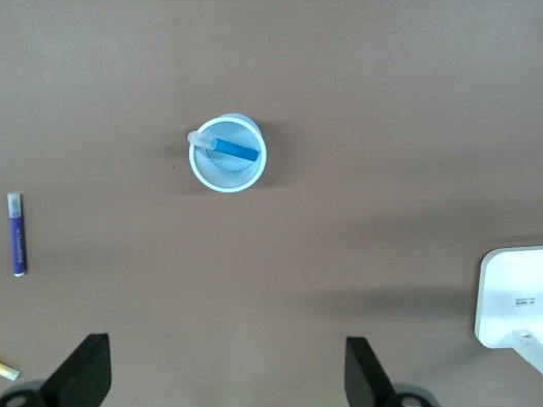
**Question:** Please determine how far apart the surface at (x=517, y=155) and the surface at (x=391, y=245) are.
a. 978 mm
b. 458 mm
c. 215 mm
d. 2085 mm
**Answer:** c

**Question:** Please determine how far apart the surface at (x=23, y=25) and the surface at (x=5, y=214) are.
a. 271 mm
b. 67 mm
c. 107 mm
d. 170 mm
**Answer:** a

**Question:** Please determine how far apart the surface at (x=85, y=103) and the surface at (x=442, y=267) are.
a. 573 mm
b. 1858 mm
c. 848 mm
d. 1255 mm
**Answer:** a

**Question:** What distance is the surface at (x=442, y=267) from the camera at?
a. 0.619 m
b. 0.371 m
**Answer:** a

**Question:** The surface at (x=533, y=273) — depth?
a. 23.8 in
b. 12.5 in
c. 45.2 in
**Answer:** a

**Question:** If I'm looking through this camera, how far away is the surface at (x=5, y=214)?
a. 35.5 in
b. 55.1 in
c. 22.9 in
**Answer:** c

